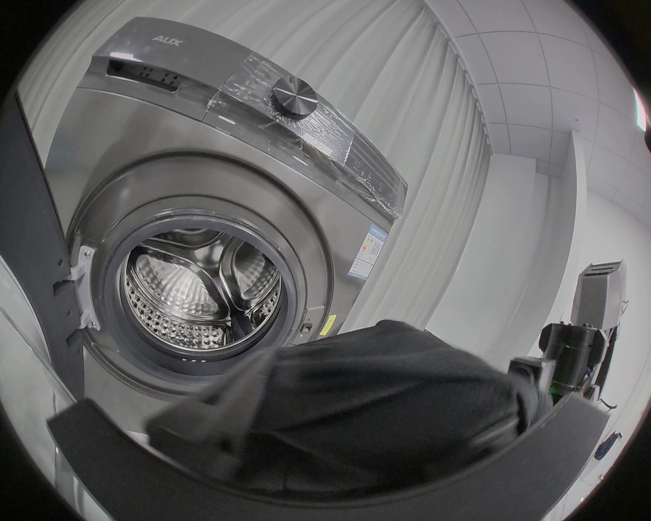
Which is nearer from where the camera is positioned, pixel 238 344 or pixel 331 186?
pixel 331 186

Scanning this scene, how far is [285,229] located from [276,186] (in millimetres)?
65

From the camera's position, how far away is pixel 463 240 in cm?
183.7

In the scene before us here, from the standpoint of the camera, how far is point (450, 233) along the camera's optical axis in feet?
4.99

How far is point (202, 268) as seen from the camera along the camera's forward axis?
467mm

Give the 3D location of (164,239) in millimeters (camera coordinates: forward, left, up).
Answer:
(379, 444, 57)

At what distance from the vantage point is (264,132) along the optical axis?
181 millimetres

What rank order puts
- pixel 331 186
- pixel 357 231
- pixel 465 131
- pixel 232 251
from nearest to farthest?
pixel 331 186 < pixel 357 231 < pixel 232 251 < pixel 465 131

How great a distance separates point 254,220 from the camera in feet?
0.76

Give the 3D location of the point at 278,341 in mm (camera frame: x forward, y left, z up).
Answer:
(333, 97, -166)

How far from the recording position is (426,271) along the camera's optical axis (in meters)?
1.49

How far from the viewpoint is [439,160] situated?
1057 mm

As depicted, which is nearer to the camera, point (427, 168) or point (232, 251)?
point (232, 251)

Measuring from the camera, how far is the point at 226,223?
0.675 ft

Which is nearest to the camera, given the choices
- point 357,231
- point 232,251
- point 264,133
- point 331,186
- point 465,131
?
point 264,133

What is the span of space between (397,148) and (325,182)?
86.4 cm

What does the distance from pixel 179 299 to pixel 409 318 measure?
1882mm

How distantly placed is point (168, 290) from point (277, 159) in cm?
50.6

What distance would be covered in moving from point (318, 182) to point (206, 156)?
15.3 cm

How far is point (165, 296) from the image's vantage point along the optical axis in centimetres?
40.3

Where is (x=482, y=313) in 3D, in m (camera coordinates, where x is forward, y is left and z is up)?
(1.631, -1.900, -0.651)

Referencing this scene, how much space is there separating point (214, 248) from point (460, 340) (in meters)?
2.59

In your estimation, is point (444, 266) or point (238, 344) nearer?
point (238, 344)
